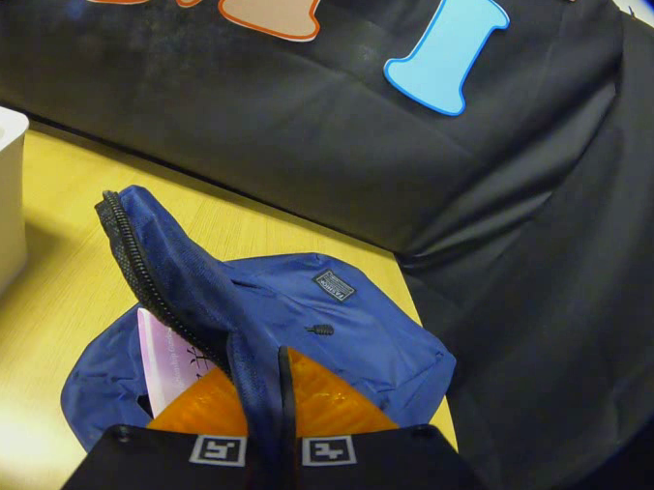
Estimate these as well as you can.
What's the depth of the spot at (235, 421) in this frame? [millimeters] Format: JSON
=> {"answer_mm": 83}
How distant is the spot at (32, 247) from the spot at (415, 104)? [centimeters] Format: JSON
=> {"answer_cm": 61.5}
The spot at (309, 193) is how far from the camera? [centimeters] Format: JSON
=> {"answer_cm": 56.9}
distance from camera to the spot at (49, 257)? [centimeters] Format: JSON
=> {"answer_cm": 26.4}
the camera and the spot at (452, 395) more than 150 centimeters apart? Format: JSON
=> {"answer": false}
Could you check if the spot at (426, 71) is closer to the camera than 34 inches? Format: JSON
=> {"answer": true}
